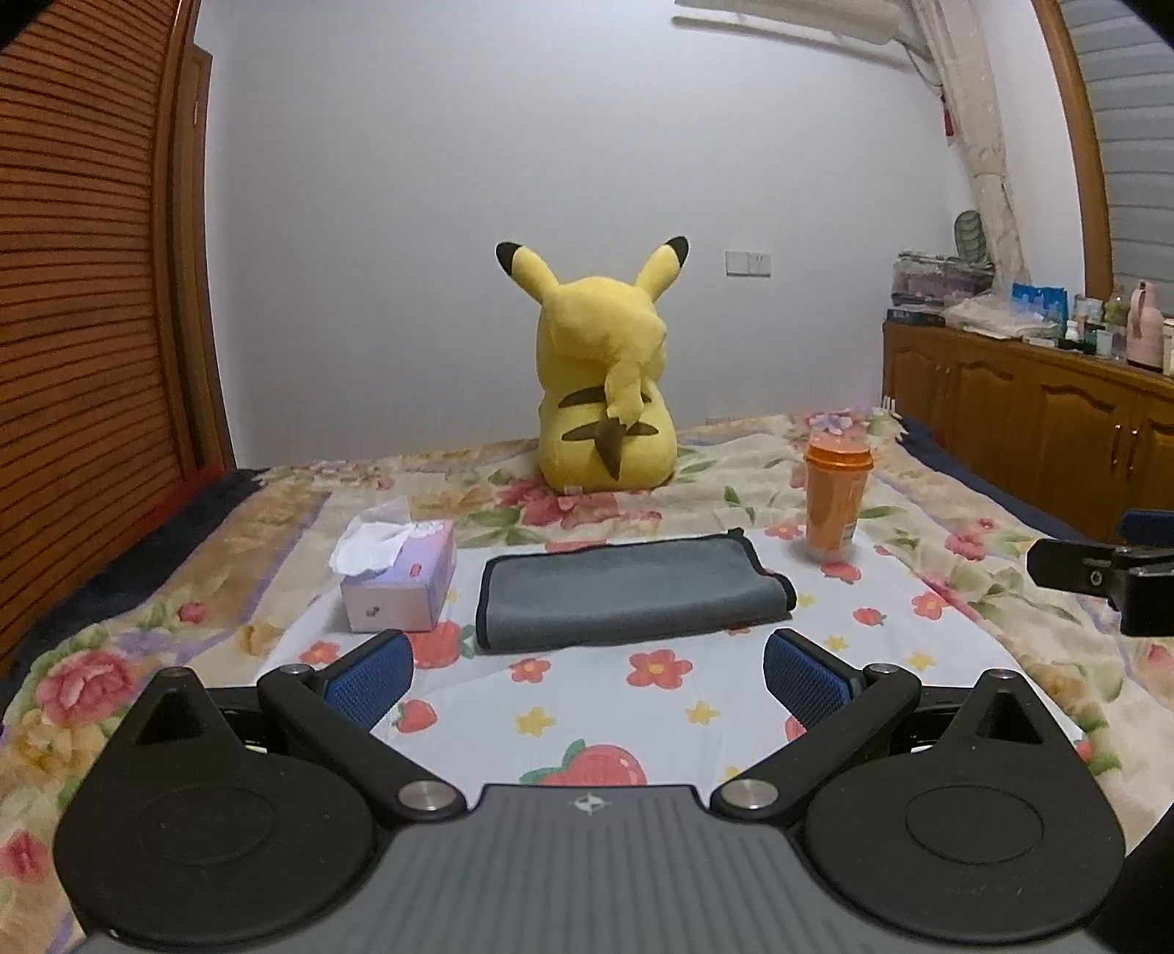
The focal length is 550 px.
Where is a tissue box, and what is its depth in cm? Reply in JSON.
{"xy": [405, 594], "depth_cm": 49.7}
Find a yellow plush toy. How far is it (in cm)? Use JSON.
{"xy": [605, 425], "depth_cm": 84.0}
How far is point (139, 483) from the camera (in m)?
0.68
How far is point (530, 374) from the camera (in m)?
1.85
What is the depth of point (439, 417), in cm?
187.1
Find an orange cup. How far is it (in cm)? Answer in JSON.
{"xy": [837, 465], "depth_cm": 56.0}
